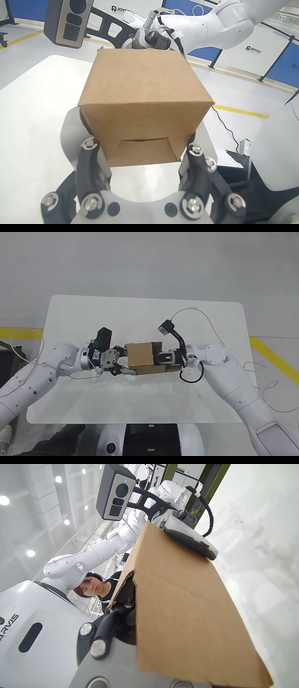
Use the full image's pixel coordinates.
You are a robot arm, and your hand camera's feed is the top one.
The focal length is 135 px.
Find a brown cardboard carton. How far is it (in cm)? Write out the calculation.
Pixel: (143, 88)
Opposite edges: (79, 108), (209, 108)
Span in pixels = 209 - 79 = 130 px
Actual span ≈ 7.9 cm
Distance = focal length * actual span / span in pixels = 135 * 7.9 / 130 = 8.2 cm
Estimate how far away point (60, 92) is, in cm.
42.6
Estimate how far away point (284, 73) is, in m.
3.077
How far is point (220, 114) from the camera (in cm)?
176.2
